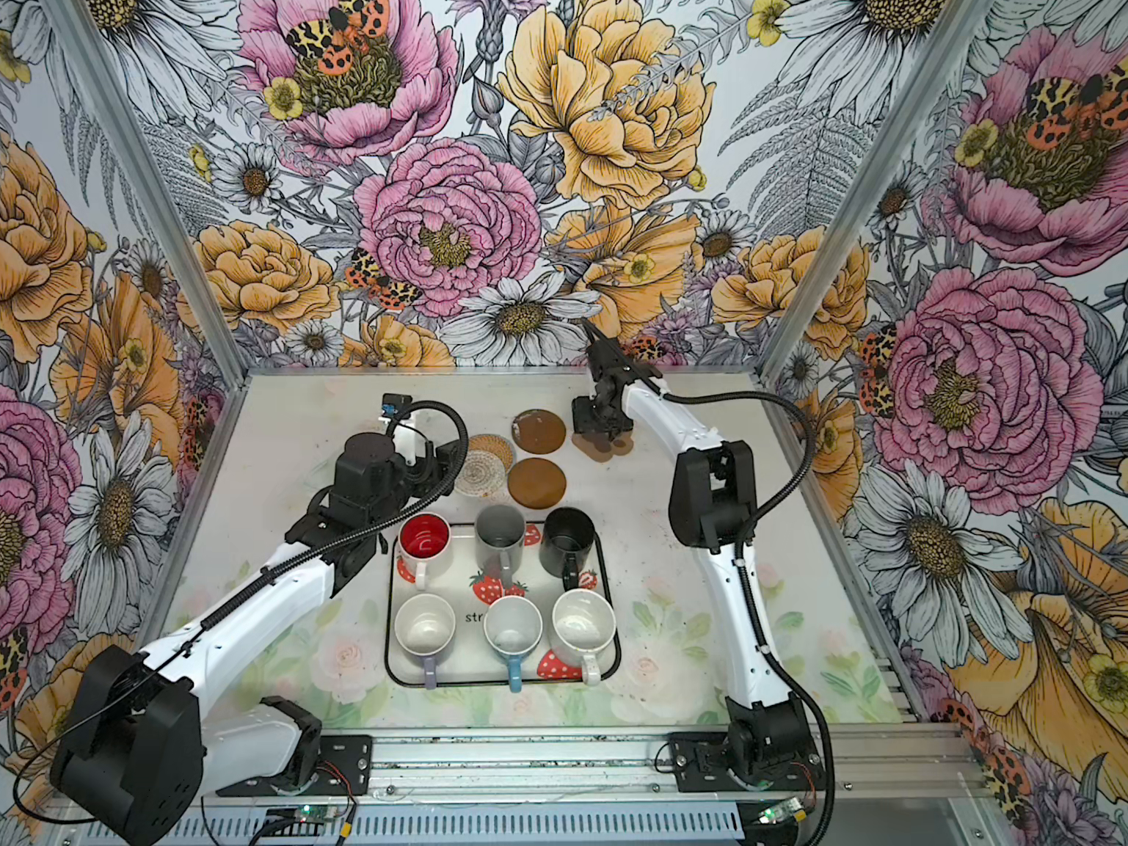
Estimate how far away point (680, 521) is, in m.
0.719
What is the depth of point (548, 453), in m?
1.110
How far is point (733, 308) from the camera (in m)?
1.173
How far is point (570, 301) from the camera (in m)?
1.149
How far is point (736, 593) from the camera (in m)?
0.684
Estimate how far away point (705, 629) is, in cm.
87.7
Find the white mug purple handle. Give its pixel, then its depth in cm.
(425, 624), 86.6 cm
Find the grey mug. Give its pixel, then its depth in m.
(499, 530), 0.862 m
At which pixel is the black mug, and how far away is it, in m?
(567, 538), 0.948 m
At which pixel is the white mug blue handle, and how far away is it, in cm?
(513, 627), 86.1 cm
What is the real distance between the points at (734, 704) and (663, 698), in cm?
13.9
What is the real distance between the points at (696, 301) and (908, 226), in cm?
35.9
